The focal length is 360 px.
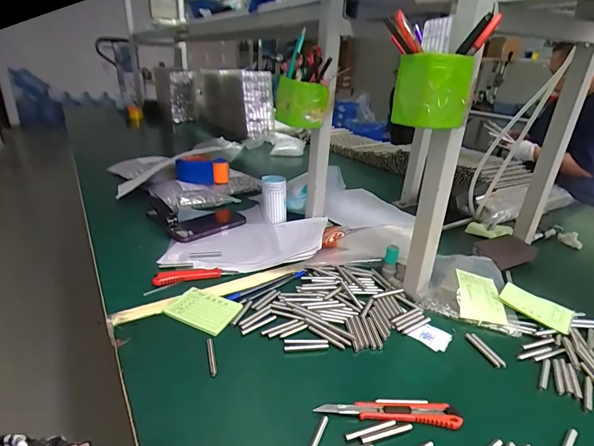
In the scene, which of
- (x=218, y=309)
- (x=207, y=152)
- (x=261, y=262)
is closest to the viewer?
(x=218, y=309)

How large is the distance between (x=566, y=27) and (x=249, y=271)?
2.169ft

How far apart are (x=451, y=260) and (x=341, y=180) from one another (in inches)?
12.71

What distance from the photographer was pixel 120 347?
1.552ft

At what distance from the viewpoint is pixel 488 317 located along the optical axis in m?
0.55

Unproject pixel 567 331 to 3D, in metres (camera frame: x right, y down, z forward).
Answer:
(0.397, 0.159, 0.530)

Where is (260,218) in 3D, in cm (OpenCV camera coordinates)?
(-8.7, -1.0, 86.2)

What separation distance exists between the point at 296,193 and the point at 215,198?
0.24 m

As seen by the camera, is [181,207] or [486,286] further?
[181,207]

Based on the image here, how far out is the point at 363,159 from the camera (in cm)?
147.1

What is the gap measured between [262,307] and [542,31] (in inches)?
24.11

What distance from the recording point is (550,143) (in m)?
0.69

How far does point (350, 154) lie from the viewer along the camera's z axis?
1.53 m

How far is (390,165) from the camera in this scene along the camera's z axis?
4.492 ft

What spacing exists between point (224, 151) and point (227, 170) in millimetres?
544

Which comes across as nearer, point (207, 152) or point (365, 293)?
point (365, 293)

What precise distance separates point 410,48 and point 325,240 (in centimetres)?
38.3

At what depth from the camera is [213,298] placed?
1.850 ft

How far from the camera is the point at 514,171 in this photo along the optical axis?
1129 millimetres

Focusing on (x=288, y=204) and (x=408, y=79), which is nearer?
(x=408, y=79)

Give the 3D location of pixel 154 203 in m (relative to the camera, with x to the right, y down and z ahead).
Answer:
(-0.356, -0.048, 0.900)

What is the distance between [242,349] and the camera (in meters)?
0.48

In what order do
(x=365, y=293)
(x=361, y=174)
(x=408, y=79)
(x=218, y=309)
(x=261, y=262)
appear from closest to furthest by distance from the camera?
(x=408, y=79) → (x=218, y=309) → (x=365, y=293) → (x=261, y=262) → (x=361, y=174)
